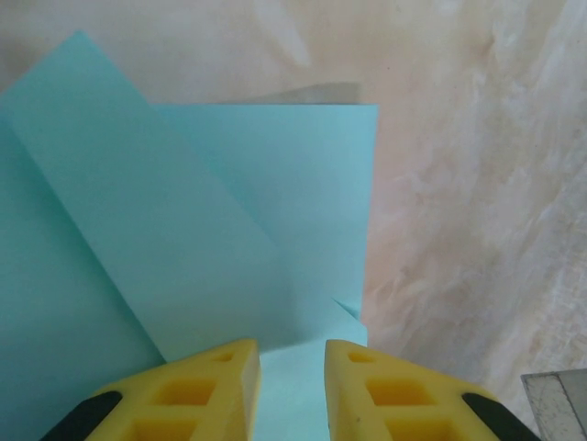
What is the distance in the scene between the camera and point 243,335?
3.52 inches

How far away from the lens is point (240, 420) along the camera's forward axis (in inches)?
2.75

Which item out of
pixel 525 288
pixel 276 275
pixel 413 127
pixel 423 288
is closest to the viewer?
pixel 276 275

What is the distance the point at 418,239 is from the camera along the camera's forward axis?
0.128 metres

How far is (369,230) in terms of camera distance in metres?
0.110

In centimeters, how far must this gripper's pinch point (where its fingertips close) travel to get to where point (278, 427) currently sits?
2.9

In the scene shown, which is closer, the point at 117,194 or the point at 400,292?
the point at 117,194

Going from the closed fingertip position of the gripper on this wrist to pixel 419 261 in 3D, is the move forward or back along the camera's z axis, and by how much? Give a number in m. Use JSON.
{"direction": "forward", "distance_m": 0.038}

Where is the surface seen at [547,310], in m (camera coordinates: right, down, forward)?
(0.178, 0.059, 0.245)

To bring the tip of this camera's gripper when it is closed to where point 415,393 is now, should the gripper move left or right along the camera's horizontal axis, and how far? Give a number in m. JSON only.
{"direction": "right", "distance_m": 0.024}

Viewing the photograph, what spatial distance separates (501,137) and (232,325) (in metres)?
0.132

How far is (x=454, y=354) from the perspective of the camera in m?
0.171

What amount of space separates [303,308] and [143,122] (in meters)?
0.062

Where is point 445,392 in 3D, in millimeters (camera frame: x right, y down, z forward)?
(28, 30, 63)

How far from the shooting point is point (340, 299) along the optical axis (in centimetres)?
11.1

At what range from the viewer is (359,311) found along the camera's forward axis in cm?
11.7

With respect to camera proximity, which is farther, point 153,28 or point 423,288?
point 423,288

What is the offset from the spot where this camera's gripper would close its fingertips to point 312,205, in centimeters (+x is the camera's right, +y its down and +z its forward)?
(0.6, -3.9, 0.0)

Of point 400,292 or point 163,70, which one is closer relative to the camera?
point 163,70

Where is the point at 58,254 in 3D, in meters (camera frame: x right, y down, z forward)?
(-0.040, 0.005, 0.062)

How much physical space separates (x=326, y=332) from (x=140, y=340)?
5.4cm

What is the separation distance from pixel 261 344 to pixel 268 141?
0.169 feet

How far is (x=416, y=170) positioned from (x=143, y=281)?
0.293ft

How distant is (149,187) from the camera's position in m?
0.067

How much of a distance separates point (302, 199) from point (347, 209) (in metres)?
0.017

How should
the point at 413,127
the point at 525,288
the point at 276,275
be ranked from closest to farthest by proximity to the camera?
the point at 276,275 → the point at 413,127 → the point at 525,288

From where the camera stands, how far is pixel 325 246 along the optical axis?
0.101m
